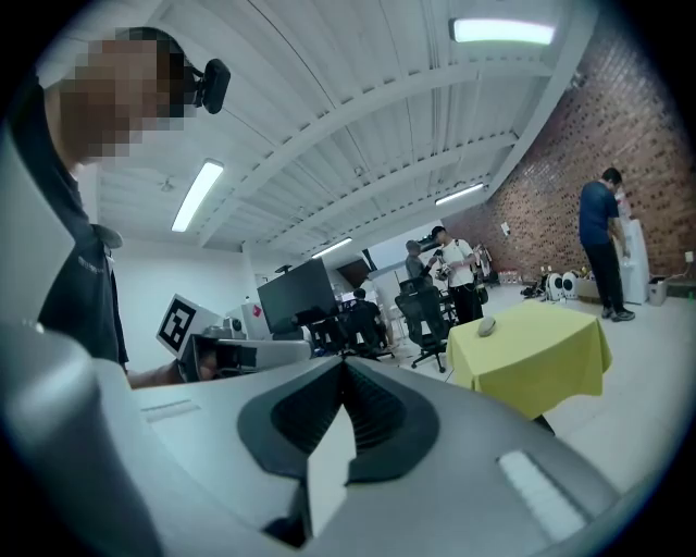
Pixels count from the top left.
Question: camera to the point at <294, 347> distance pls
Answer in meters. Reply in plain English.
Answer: Roughly 0.17m from the viewpoint.

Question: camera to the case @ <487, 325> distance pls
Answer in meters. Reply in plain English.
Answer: Roughly 0.68m from the viewpoint.

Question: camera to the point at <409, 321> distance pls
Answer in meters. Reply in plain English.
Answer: Roughly 1.94m from the viewpoint.

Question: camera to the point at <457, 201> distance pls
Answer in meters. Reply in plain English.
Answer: Roughly 3.80m from the viewpoint.

